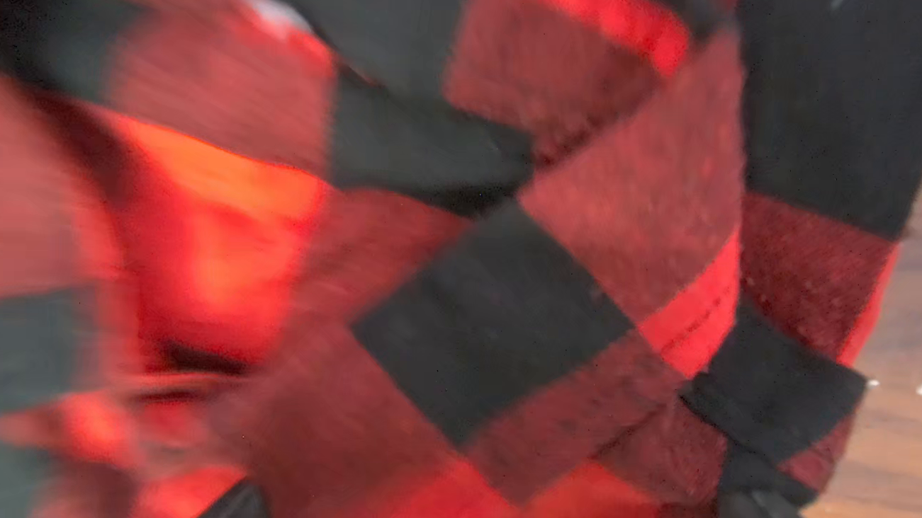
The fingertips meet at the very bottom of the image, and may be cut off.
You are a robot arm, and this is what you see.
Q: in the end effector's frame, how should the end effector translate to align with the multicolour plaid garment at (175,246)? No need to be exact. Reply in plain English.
6 cm to the left and 4 cm up in the end effector's frame.
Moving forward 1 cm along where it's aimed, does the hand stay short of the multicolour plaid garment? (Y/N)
Y.
